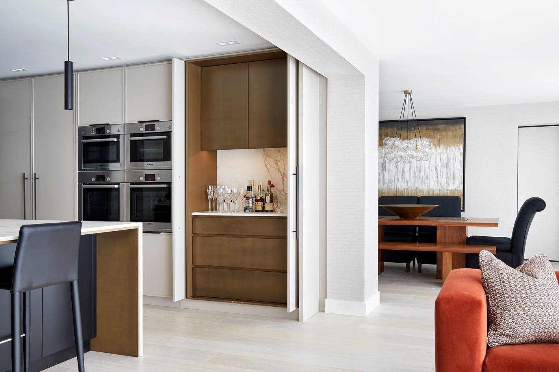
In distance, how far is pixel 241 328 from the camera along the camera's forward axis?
386 centimetres

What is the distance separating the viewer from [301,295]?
13.3ft

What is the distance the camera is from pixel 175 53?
4.42 metres

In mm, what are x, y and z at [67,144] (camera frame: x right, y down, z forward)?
(-2145, -424, 4969)

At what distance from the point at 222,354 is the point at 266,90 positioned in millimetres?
2313

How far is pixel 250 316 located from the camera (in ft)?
14.0

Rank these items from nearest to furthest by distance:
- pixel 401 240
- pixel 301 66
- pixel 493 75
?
pixel 301 66
pixel 493 75
pixel 401 240

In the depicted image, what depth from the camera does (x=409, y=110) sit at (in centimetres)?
777

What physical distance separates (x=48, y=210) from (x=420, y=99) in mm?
4965

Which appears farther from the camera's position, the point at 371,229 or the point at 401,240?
the point at 401,240

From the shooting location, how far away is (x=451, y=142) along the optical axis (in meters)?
7.49

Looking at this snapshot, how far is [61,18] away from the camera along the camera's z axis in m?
3.54

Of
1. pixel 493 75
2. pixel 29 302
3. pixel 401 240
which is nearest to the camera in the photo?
pixel 29 302

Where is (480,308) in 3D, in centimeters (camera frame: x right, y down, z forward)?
(82, 50, 200)

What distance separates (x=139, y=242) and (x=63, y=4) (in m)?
1.65

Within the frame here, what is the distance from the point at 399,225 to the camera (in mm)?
6672

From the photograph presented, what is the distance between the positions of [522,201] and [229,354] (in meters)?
5.68

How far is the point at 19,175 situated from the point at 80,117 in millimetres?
982

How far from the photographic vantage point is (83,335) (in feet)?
10.4

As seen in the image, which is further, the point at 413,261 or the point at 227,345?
the point at 413,261

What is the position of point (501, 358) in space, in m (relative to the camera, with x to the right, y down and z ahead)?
(0.91, 0.71, 2.01)

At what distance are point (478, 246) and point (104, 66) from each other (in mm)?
4422
